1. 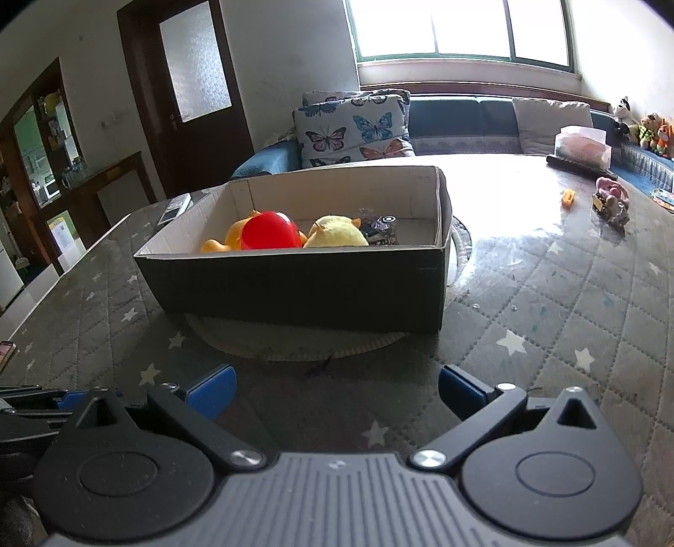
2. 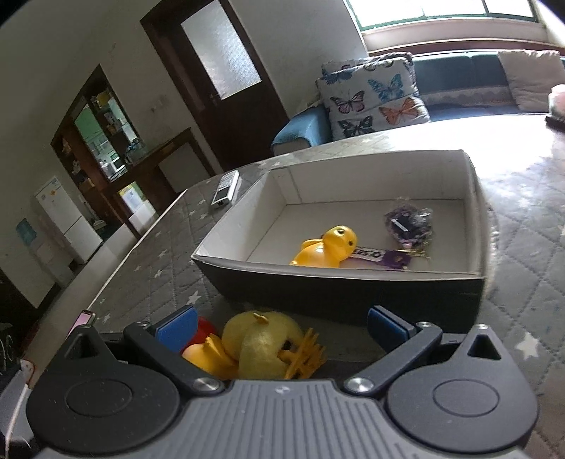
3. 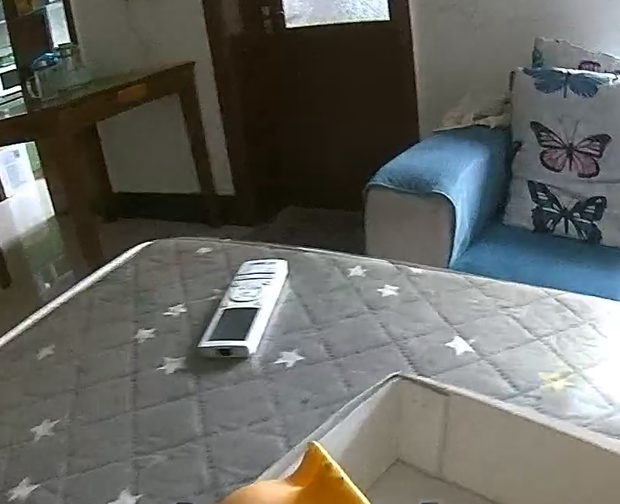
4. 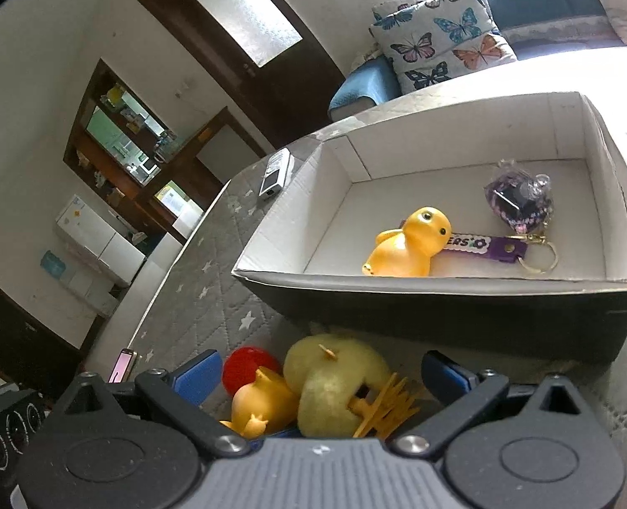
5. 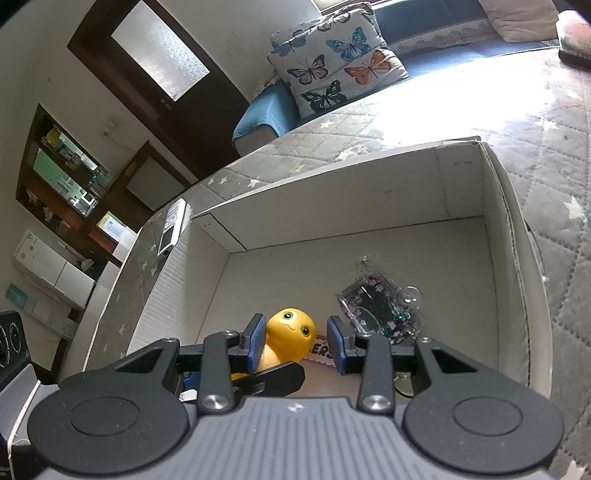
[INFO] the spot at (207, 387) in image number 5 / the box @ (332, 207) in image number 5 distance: 178 millimeters
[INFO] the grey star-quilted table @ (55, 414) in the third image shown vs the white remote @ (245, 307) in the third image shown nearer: the grey star-quilted table
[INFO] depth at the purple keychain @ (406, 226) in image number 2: 234 millimeters
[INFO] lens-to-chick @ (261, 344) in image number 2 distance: 182 millimeters
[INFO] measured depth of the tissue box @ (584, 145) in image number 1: 445 millimeters
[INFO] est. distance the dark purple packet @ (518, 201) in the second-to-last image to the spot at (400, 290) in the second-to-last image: 114 millimeters
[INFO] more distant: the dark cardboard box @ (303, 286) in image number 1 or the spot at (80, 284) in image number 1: the spot at (80, 284) in image number 1
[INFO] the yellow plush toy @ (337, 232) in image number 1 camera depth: 240 millimeters
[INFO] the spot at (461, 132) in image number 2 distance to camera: 387 millimeters
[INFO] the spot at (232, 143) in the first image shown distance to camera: 2074 millimeters
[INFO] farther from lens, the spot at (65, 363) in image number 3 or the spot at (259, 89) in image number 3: the spot at (259, 89) in image number 3
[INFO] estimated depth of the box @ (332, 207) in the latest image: 215 millimeters
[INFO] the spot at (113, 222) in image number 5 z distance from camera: 3585 millimeters
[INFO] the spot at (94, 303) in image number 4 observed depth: 3537 millimeters
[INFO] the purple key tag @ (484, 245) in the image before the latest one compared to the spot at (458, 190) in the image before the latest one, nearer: the purple key tag @ (484, 245) in the image before the latest one
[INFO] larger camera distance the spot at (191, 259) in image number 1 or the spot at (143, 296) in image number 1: the spot at (143, 296) in image number 1
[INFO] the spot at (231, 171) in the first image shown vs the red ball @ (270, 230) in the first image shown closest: the red ball @ (270, 230) in the first image shown
